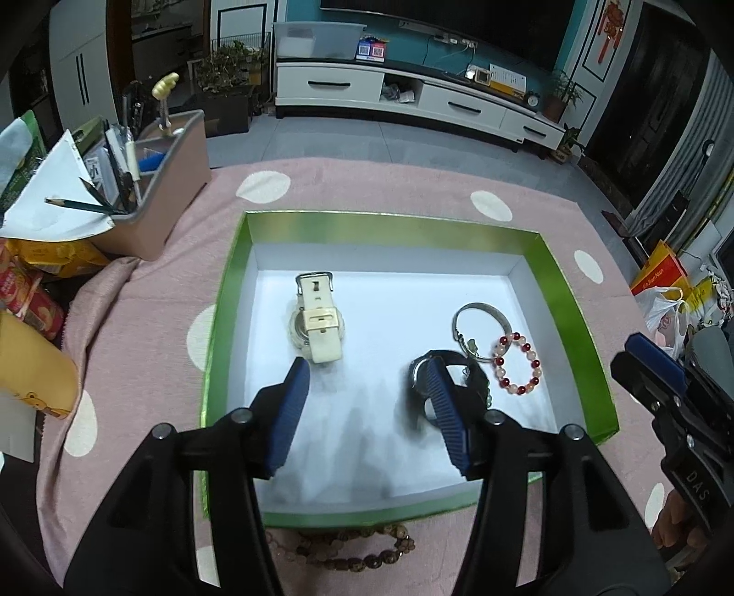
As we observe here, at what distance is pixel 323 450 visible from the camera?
0.17 metres

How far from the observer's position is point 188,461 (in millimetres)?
60

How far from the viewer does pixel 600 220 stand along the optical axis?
4.747 ft

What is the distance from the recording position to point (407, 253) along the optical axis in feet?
0.82

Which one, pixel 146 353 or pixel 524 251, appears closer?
pixel 146 353

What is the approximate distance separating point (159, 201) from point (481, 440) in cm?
32.5

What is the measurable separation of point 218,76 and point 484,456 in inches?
74.62

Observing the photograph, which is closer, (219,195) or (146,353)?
(146,353)

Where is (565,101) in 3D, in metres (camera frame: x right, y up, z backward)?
(1.578, 1.510, -1.428)

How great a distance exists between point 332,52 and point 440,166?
897 millimetres

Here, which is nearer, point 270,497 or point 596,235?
point 270,497

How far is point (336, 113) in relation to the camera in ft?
4.76

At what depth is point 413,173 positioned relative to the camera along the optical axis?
1.258 ft

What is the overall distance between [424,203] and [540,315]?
7.93 inches

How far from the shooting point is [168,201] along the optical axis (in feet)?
0.79

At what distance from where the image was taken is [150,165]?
23.5cm

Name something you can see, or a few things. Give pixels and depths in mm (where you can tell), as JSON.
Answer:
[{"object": "green box", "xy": [568, 294], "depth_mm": 205}, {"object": "pen holder", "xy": [169, 201], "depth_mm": 245}, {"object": "black watch", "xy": [425, 367]}, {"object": "red bead bracelet", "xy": [518, 363]}, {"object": "pink dotted cloth", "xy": [367, 183], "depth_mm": 352}, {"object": "silver bangle", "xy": [481, 328]}]

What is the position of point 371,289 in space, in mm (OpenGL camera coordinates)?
(4, 1, -258)
